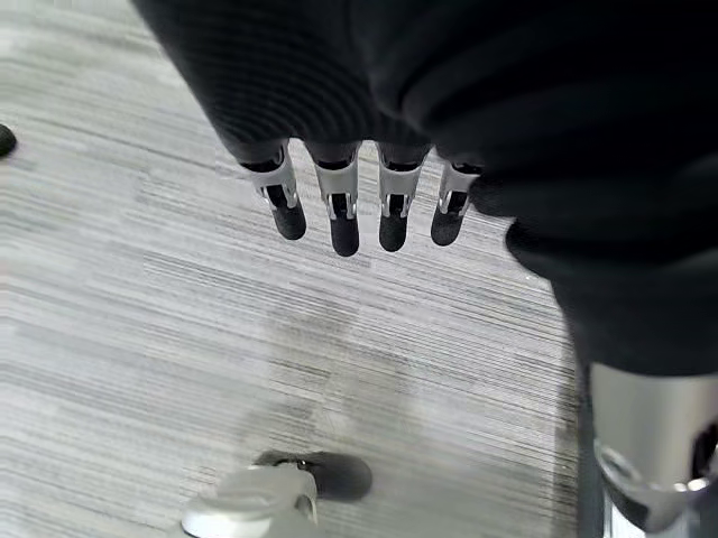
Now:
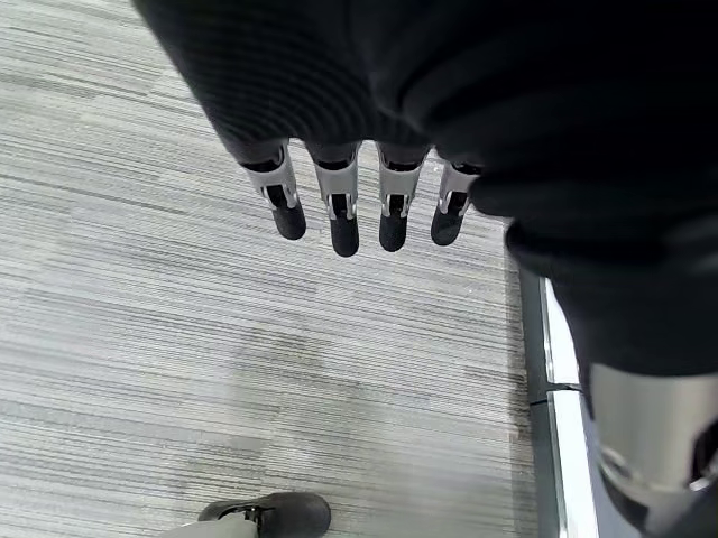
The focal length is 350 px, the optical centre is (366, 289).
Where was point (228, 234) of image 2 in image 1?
hidden
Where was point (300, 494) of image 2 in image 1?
[345, 456]
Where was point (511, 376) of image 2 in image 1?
[563, 369]
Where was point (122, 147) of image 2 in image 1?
[197, 110]
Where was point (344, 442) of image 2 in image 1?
[390, 414]
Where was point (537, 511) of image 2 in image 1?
[577, 506]
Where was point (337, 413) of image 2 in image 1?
[384, 385]
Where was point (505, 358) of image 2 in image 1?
[558, 350]
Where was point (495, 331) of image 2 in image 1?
[550, 322]
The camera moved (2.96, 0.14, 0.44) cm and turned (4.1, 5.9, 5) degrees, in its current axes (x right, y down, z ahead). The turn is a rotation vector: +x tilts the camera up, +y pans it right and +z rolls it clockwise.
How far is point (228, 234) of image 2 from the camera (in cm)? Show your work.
Same point in image 1: hidden, so can't triangulate
Estimated depth ≈ 56.6 cm
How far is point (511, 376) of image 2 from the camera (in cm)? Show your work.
Same point in image 1: (563, 369)
Lens distortion: small
Corrected for the turn = (563, 369) rotated by (-4.1, -5.9, -5) degrees = (528, 375)
Shift in x = 528 - 511 = 17 px
Pixels from centre = 528 - 366 = 162 px
Depth = (focal length × move right - pixels from centre × move ahead) / shift = (350 × 2.96 - 162 × 0.44) / 17 = (1036 - 71.28) / 17 = 964.72 / 17 = 56.7 cm
